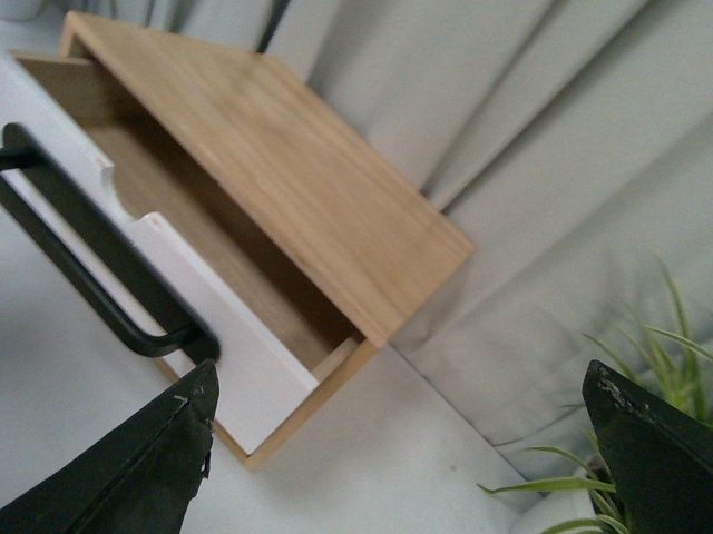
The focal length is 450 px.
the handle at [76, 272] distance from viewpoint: 0.24m
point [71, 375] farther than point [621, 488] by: 0.27m
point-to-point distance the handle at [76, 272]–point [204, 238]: 0.14m
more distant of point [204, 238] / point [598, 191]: point [598, 191]
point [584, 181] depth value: 0.45m
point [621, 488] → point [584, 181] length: 0.42m
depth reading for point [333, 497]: 0.42m
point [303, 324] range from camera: 0.36m
